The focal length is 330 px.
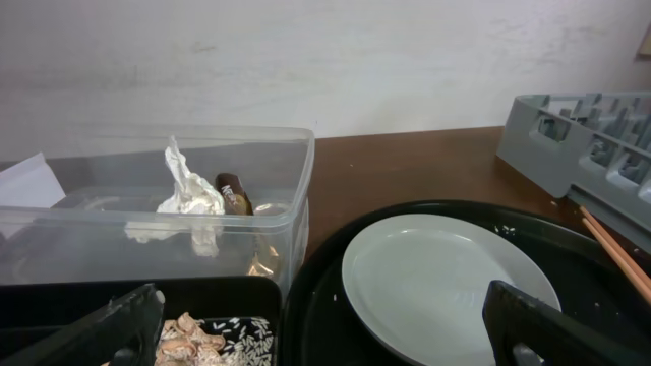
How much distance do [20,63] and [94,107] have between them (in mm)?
102

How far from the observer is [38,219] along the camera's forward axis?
246mm

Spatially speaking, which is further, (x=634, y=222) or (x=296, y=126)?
(x=296, y=126)

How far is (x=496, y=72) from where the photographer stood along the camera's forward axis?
64.9 centimetres

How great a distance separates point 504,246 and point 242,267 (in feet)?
0.858

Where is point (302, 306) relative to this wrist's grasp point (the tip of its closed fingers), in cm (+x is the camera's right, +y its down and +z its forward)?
(-2.0, 7.3, 19.1)

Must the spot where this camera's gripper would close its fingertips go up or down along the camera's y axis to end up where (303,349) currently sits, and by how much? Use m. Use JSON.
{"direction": "down", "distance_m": 0.096}

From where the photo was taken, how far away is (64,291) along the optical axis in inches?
10.31

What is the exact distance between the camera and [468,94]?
660 mm

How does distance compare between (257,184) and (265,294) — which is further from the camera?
(257,184)

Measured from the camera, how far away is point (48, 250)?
274 millimetres

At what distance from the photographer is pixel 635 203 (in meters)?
0.358

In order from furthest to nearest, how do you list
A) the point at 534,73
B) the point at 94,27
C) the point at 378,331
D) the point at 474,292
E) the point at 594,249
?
the point at 534,73 > the point at 94,27 > the point at 594,249 > the point at 474,292 > the point at 378,331

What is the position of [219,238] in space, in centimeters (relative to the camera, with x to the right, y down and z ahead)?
(-8.2, 4.2, 25.4)

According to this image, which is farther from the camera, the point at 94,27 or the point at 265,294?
the point at 94,27

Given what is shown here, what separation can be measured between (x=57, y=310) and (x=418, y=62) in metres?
0.612

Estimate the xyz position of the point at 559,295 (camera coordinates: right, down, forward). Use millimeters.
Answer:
(221, 106, 309)

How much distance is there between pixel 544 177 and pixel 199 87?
555mm

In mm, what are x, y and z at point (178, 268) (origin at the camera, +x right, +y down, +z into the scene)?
(-124, 72, 277)

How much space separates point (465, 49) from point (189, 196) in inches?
21.64

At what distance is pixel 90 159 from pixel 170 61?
19.8 centimetres

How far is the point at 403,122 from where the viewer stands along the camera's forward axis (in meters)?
0.660

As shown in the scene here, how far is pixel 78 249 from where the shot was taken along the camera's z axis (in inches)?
10.59

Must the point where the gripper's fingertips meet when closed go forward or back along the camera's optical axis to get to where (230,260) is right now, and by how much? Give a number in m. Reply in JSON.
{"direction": "forward", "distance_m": 0.176}

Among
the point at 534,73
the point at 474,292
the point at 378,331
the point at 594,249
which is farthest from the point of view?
the point at 534,73

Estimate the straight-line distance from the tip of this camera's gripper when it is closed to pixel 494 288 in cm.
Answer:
4.8

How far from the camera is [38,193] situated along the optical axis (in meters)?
0.363
